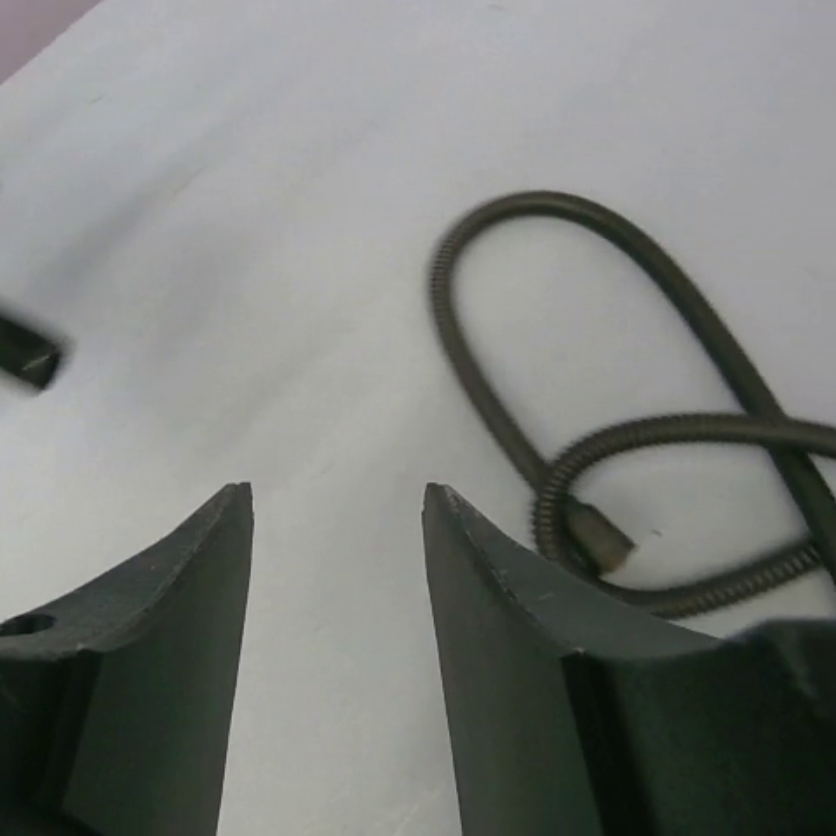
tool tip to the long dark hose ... 17.7 cm
